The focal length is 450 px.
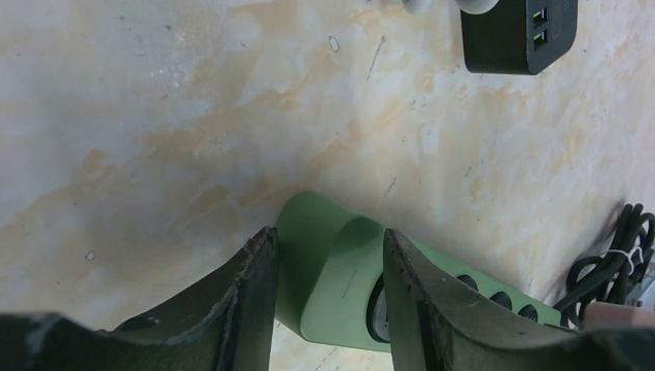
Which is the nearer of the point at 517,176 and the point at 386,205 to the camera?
the point at 386,205

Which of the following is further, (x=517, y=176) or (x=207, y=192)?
(x=517, y=176)

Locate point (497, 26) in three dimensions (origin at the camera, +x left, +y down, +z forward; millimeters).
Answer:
(-73, -68, 189)

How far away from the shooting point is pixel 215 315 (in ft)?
0.254

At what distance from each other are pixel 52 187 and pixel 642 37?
43.5 cm

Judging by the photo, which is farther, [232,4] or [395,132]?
[395,132]

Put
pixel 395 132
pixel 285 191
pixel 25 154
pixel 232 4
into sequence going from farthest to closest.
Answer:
pixel 395 132 > pixel 285 191 > pixel 232 4 > pixel 25 154

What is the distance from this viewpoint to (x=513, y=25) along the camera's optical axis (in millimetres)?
184

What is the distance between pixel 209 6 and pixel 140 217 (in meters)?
0.063

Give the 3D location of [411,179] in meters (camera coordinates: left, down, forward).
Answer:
(-0.039, -0.003, 0.205)

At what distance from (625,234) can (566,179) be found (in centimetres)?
12.7

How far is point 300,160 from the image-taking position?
160 mm

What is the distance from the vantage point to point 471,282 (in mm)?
199

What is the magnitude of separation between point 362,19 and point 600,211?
0.353 m

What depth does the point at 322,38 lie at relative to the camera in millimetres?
153

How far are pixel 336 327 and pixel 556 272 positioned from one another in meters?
0.287

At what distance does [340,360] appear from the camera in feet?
0.672

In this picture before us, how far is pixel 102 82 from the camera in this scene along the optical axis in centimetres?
11.2

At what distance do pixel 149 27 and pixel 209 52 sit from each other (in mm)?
18

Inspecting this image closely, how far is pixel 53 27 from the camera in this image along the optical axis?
0.102 m

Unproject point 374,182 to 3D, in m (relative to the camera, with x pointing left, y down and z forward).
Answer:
(-0.020, -0.001, 0.189)

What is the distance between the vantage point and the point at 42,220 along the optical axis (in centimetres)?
11.1

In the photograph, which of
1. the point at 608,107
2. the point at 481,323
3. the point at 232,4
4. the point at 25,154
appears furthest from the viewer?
the point at 608,107
